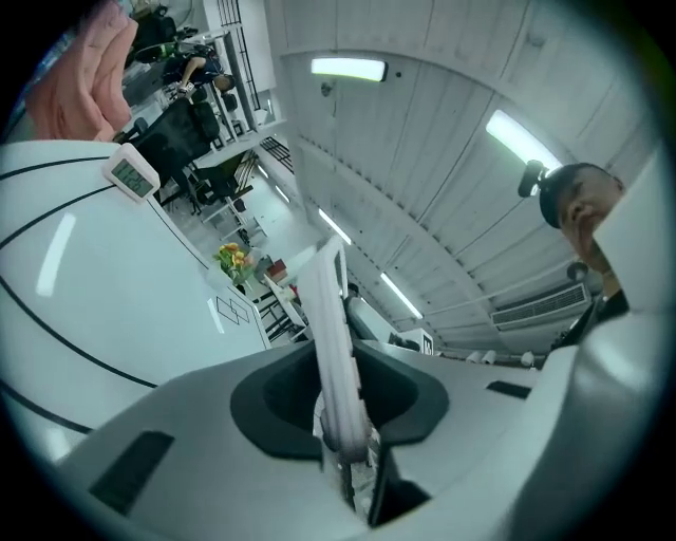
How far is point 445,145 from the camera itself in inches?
48.09

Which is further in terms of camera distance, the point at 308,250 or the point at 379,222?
the point at 308,250

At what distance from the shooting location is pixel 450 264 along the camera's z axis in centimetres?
200.4

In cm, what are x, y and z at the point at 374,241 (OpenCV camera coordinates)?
(87.8, -54.9, 354.5)

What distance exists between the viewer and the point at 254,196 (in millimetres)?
4573

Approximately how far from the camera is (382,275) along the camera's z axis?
3337 millimetres

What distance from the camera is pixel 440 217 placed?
1.83 meters

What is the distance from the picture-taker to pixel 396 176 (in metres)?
2.02

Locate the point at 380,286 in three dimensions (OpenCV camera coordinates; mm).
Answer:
(1327, 632, 4584)

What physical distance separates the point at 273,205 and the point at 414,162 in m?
4.27

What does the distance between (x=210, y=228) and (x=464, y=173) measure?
4368 mm

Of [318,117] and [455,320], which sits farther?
[455,320]

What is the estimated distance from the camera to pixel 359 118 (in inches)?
69.51

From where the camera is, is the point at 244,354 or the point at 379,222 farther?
the point at 379,222

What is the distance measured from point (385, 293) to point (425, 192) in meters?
3.36

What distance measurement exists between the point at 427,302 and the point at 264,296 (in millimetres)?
3213

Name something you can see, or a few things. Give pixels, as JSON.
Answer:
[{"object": "calculator", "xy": [132, 174]}]

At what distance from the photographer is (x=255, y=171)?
4.75m
